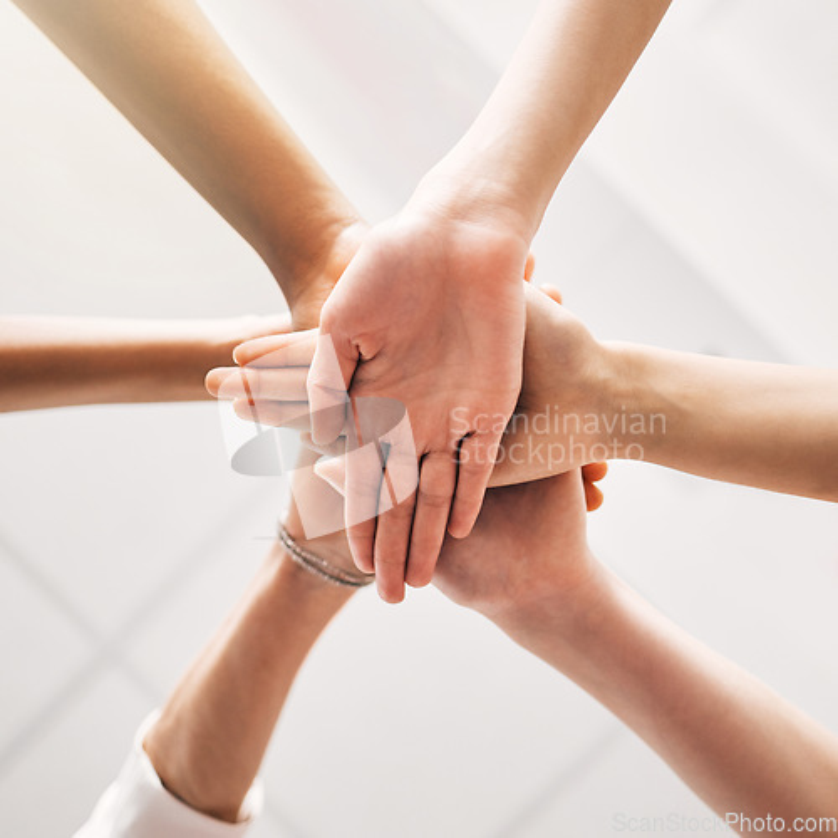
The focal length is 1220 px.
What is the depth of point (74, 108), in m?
0.828
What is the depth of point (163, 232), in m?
0.846
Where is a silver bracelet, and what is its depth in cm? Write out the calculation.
Pixel: (322, 565)
Edge pixels: (280, 542), (364, 585)
Apparent size = √((364 − 280)² + (585 − 542)²) = 94 px
Actual size ≈ 5.2 cm
Distance = focal length × actual size ÷ apparent size = 1220 × 5.2 ÷ 94 = 67.5 cm
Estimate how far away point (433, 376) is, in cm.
56.8
